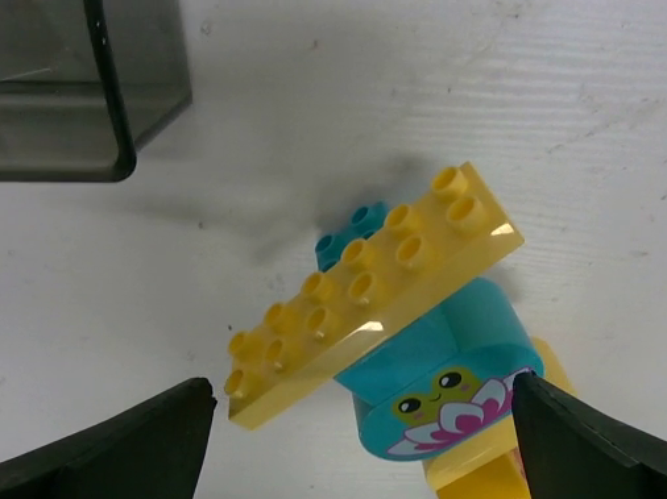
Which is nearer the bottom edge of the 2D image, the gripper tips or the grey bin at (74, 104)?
the gripper tips
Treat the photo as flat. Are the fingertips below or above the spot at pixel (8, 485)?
above
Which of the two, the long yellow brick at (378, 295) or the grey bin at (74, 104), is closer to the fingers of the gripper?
the long yellow brick
